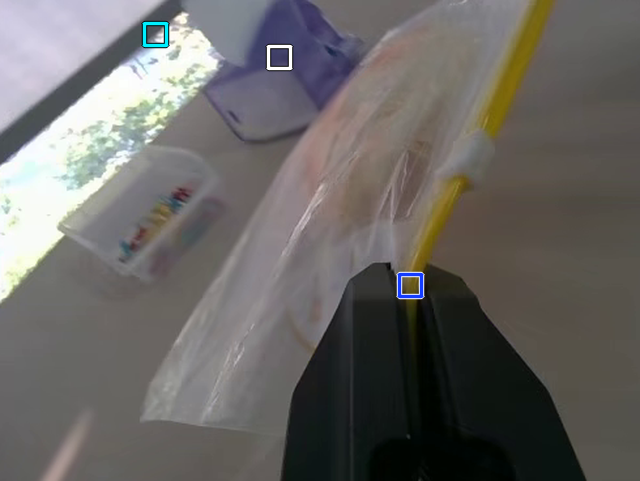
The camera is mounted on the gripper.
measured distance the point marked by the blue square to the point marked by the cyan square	0.864 meters.
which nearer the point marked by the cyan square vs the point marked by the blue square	The point marked by the blue square.
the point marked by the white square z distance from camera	0.400 meters.
